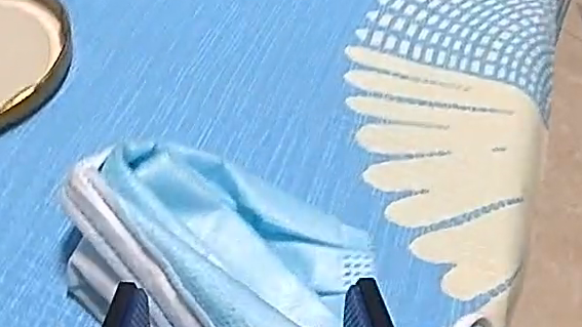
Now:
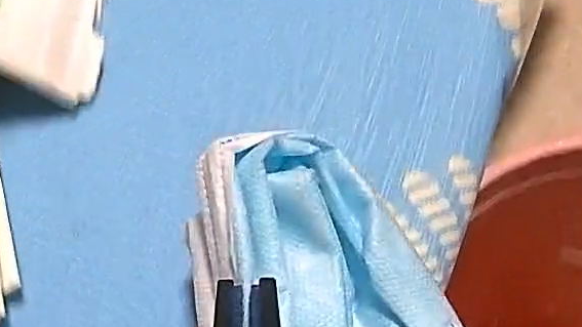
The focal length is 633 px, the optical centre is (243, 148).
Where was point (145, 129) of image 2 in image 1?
out of view
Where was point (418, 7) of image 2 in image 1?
hidden
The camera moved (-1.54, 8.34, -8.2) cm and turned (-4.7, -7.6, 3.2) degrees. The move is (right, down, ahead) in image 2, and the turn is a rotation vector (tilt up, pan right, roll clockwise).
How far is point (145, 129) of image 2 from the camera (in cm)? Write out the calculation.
Match in image 1: out of view, so can't triangulate
Depth ≈ 20.7 cm
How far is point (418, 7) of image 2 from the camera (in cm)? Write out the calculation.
Match in image 1: hidden, so can't triangulate
Depth ≈ 23.8 cm
